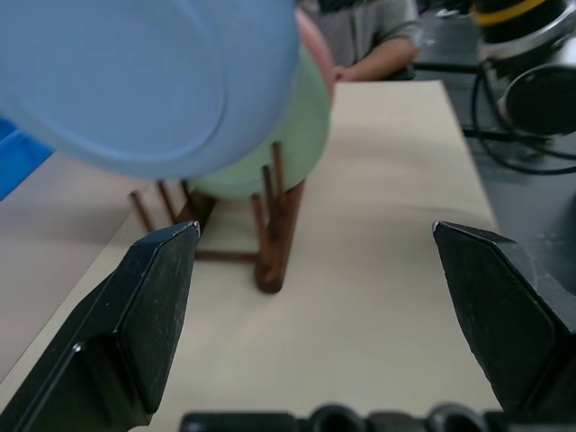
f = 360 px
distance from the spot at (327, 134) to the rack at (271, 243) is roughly 0.108 m
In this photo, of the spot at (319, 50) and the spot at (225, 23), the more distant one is the spot at (319, 50).
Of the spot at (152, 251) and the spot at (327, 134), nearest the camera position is the spot at (152, 251).
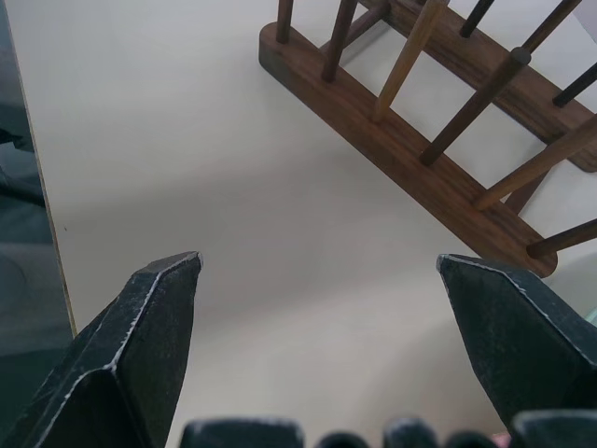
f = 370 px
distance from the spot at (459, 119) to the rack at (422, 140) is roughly 0.041 m
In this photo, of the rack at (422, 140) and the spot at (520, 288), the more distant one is the rack at (422, 140).
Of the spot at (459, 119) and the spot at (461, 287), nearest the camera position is the spot at (461, 287).
